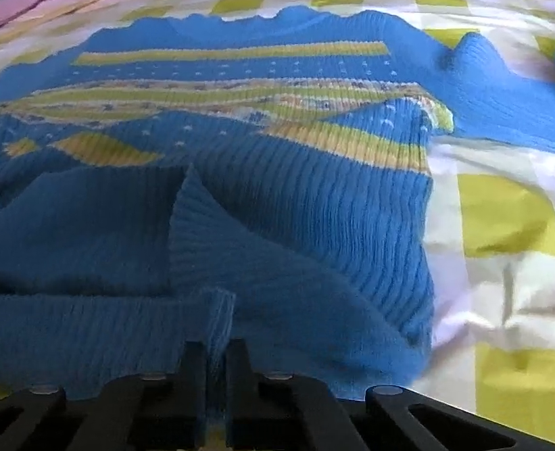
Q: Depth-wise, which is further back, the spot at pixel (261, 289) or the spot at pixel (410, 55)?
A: The spot at pixel (410, 55)
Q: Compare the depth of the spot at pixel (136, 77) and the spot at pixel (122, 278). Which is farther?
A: The spot at pixel (136, 77)
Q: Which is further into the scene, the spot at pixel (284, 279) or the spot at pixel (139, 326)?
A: The spot at pixel (284, 279)
